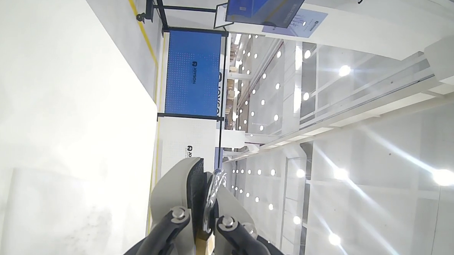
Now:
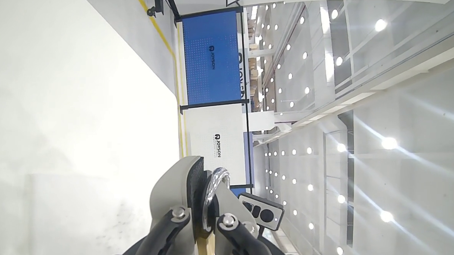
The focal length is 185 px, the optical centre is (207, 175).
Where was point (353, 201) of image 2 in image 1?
[307, 223]
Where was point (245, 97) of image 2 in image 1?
[220, 114]
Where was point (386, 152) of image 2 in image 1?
[337, 182]
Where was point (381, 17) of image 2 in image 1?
[346, 64]
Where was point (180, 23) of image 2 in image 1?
[167, 34]
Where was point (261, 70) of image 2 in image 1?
[237, 92]
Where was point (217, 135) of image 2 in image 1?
[189, 147]
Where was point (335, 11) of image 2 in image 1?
[308, 51]
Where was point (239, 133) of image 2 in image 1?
[211, 148]
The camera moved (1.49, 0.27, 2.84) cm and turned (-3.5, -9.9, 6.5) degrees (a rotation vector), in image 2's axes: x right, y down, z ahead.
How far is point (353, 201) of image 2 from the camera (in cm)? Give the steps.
Match in image 1: (307, 223)
Lens distortion: too large to triangulate
Estimated depth ~ 502.1 cm
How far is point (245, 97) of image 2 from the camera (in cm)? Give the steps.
Match in image 1: (220, 114)
Lens distortion: small
With the camera's turn undone = (220, 114) rotated by (3.5, 9.9, -6.5) degrees = (245, 96)
Disparity in y = 96 - 97 = -1 px, too small to triangulate
Estimated depth ~ 322.3 cm
